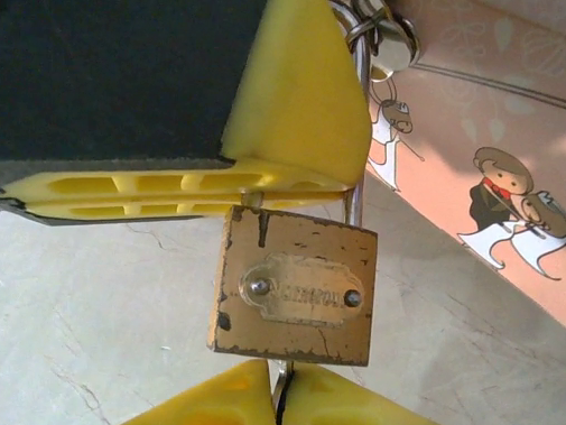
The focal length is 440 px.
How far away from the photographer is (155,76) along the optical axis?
54 millimetres

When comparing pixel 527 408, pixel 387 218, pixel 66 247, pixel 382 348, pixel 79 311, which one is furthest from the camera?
pixel 66 247

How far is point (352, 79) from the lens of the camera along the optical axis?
0.243 feet

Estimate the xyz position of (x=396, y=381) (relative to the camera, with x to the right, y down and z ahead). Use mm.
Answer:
(37, 56, 144)

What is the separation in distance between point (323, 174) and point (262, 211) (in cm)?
1.1

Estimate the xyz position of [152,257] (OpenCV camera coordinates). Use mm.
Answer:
(-59, 20, 199)

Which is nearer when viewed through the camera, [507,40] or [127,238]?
[507,40]

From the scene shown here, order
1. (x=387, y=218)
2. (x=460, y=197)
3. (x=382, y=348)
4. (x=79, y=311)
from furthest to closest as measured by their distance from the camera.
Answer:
(x=79, y=311) → (x=387, y=218) → (x=382, y=348) → (x=460, y=197)

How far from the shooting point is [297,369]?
0.277ft

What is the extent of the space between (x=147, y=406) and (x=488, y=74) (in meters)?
0.157

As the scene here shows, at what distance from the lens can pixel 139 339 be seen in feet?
0.590

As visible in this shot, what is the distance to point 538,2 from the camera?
0.223ft

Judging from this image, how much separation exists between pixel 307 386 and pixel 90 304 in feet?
0.491

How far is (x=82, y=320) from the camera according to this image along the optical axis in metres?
0.193

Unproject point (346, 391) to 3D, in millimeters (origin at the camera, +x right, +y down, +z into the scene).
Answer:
(11, 31, 76)

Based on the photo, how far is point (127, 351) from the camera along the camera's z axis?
179 mm

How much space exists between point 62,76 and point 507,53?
0.230ft

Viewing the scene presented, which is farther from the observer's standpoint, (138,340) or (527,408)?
(138,340)

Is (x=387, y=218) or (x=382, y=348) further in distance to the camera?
(x=387, y=218)

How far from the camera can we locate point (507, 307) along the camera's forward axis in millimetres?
146

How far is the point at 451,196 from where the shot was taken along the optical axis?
11.3 centimetres

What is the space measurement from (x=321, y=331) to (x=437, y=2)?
0.063 metres

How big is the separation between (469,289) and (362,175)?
0.092 m
